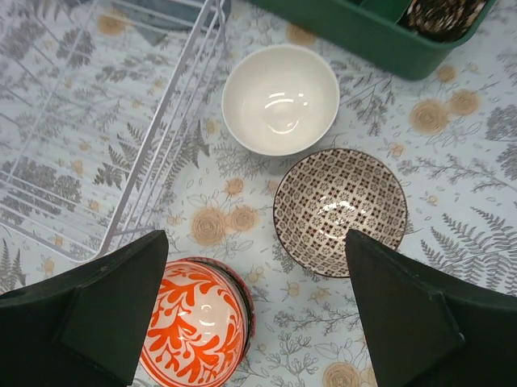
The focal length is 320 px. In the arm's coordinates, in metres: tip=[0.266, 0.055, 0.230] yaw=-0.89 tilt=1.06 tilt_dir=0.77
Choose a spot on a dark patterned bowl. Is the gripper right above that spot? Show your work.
Dark patterned bowl: pixel (336, 191)
Going straight down, the gripper lands at: (282, 246)
Offset right in the image ≈ 0.054 m
Offset up in the image ≈ 0.058 m
Image right, in the arm's axes = (cos(yaw), sin(yaw)) = (cos(-0.89), sin(-0.89)) = (0.629, -0.777)
Image up, in the arm's axes = (-sin(yaw), cos(yaw)) = (0.777, 0.629)
Move = offset right * image right + offset up * image up = 0.054 * (0.629, -0.777) + 0.058 * (0.777, 0.629) = (0.079, -0.005) m
New position = tip + move = (0.266, 0.055) + (0.079, -0.005) = (0.345, 0.050) m
Length of the move = sqrt(0.079^2 + (-0.005)^2) = 0.079 m
Lined up (within 0.02 m)? 0.079 >= 0.02, so no
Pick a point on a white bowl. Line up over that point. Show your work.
White bowl: pixel (280, 94)
Going straight down, the gripper lands at: (282, 246)
Offset right in the image ≈ -0.004 m
Offset up in the image ≈ 0.176 m
Image right, in the arm's axes = (cos(yaw), sin(yaw)) = (cos(-0.89), sin(-0.89)) = (0.629, -0.777)
Image up, in the arm's axes = (-sin(yaw), cos(yaw)) = (0.777, 0.629)
Move = offset right * image right + offset up * image up = -0.004 * (0.629, -0.777) + 0.176 * (0.777, 0.629) = (0.134, 0.114) m
New position = tip + move = (0.266, 0.055) + (0.134, 0.114) = (0.400, 0.169) m
Length of the move = sqrt(0.134^2 + 0.114^2) = 0.176 m
Already lined up (within 0.02 m)? 0.176 >= 0.02, so no
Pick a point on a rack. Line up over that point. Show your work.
Rack: pixel (63, 105)
Going straight down, the gripper lands at: (282, 246)
Offset right in the image ≈ -0.299 m
Offset up in the image ≈ 0.190 m
Image right, in the arm's axes = (cos(yaw), sin(yaw)) = (cos(-0.89), sin(-0.89)) = (0.629, -0.777)
Image up, in the arm's axes = (-sin(yaw), cos(yaw)) = (0.777, 0.629)
Move = offset right * image right + offset up * image up = -0.299 * (0.629, -0.777) + 0.190 * (0.777, 0.629) = (-0.040, 0.352) m
New position = tip + move = (0.266, 0.055) + (-0.040, 0.352) = (0.226, 0.407) m
Length of the move = sqrt((-0.040)^2 + 0.352^2) = 0.354 m
Already lined up (within 0.02 m)? 0.354 >= 0.02, so no
